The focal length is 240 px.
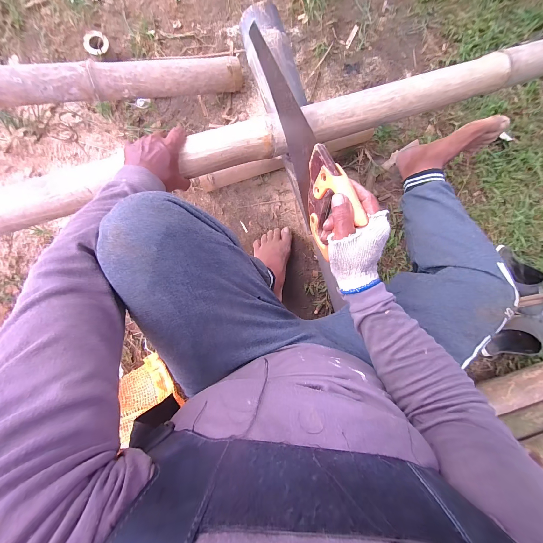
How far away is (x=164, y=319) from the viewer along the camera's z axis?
0.266 metres

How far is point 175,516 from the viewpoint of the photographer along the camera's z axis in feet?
0.447

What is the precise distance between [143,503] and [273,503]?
3.00 inches

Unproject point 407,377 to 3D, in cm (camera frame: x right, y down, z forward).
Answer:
(17.6, 13.7, 31.4)

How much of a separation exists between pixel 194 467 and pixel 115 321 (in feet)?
0.506

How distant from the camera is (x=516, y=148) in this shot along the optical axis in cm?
76.7

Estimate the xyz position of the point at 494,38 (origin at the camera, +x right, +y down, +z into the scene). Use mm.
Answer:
(729, -763, 796)

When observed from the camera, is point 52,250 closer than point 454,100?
Yes

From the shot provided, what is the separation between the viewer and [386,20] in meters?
0.776

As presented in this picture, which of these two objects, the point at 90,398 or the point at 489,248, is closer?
the point at 90,398

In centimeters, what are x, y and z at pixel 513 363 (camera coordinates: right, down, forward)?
(77.8, 29.6, 78.1)

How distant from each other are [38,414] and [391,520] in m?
0.228

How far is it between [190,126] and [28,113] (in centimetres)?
42.8

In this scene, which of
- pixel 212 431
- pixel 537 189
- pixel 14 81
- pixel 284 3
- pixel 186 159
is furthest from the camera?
pixel 537 189

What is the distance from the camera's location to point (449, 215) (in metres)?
0.484

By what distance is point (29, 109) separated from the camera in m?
0.665

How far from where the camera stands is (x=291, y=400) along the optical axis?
9.52 inches

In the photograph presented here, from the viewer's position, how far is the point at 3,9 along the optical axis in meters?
0.692

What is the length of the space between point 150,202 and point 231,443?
0.231m

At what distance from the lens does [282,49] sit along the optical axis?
21.05 inches

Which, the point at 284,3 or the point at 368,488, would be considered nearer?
the point at 368,488

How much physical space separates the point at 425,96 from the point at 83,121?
0.878m

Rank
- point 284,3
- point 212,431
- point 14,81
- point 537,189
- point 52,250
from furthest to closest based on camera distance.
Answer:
point 537,189 > point 284,3 > point 14,81 > point 52,250 > point 212,431
